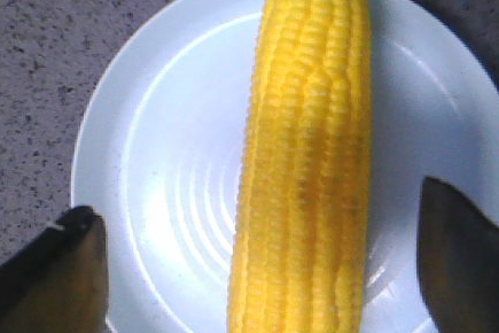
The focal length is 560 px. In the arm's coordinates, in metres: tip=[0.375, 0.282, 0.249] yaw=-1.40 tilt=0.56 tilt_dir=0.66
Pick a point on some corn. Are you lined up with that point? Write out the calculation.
Corn: pixel (295, 306)
Going straight down, the gripper lands at: (334, 208)
Error right in the picture ≈ -0.014 m
Error up in the picture ≈ -0.031 m
Picture right, in the arm's axes = (cos(yaw), sin(yaw)) = (cos(-1.40), sin(-1.40)) = (0.170, -0.985)
Picture up, in the arm's axes = (-sin(yaw), cos(yaw)) = (0.985, 0.170)
Move = error right * picture right + error up * picture up = -0.014 * (0.170, -0.985) + (-0.031) * (0.985, 0.170) = (-0.033, 0.009) m
New position = tip + move = (0.375, 0.282) + (-0.033, 0.009) = (0.342, 0.291) m
Length of the move = sqrt((-0.033)^2 + 0.009^2) = 0.034 m
Lined up (within 0.02 m)? 0.034 >= 0.02, so no
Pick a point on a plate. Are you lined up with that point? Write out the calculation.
Plate: pixel (160, 141)
Going straight down, the gripper lands at: (334, 208)
Error right in the picture ≈ -0.086 m
Error up in the picture ≈ 0.027 m
Picture right, in the arm's axes = (cos(yaw), sin(yaw)) = (cos(-1.40), sin(-1.40)) = (0.170, -0.985)
Picture up, in the arm's axes = (-sin(yaw), cos(yaw)) = (0.985, 0.170)
Move = error right * picture right + error up * picture up = -0.086 * (0.170, -0.985) + 0.027 * (0.985, 0.170) = (0.012, 0.089) m
New position = tip + move = (0.375, 0.282) + (0.012, 0.089) = (0.387, 0.371) m
Length of the move = sqrt(0.012^2 + 0.089^2) = 0.090 m
Lined up (within 0.02 m)? 0.090 >= 0.02, so no
